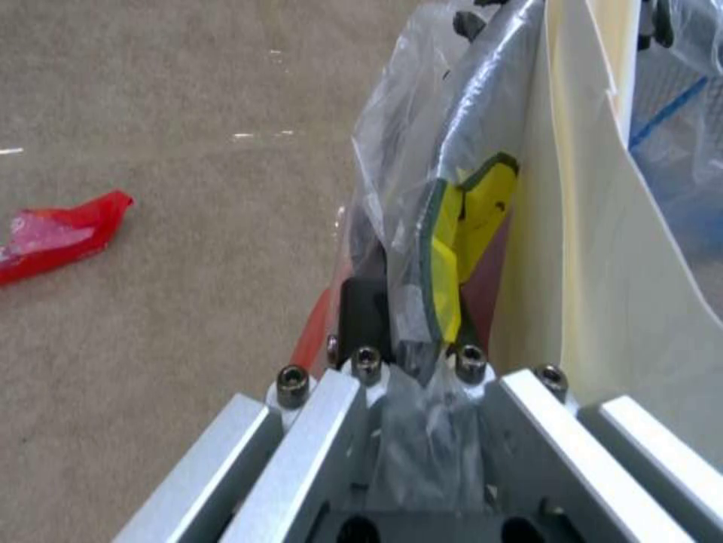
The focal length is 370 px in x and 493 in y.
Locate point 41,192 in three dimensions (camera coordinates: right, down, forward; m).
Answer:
(-0.424, -0.078, 0.484)

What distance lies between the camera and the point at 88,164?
52.2 cm

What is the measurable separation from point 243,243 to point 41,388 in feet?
0.859

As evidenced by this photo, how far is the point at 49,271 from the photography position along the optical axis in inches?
17.59

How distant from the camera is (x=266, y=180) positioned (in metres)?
0.610

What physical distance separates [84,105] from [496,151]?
66.0 centimetres

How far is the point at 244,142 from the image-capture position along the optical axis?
62.9 cm

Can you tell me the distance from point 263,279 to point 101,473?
250mm

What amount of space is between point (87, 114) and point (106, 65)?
0.311 ft

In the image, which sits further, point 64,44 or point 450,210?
point 64,44

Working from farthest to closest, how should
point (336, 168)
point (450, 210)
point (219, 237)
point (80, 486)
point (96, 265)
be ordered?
point (336, 168)
point (219, 237)
point (96, 265)
point (80, 486)
point (450, 210)

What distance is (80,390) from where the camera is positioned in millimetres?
408

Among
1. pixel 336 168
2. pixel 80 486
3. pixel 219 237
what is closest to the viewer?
pixel 80 486

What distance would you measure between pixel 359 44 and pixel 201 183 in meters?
0.490

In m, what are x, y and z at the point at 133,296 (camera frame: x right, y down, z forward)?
(-0.290, 0.024, 0.468)

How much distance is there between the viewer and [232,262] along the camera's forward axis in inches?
20.86

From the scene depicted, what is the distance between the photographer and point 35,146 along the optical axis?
507 mm

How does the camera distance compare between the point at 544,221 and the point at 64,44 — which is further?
the point at 64,44

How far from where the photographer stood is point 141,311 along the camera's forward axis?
463 millimetres

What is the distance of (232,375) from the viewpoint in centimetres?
46.6

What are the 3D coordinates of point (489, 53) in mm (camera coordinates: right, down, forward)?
(44, -56, 126)

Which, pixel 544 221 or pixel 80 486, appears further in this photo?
pixel 80 486

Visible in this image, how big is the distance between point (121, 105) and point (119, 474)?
16.88 inches
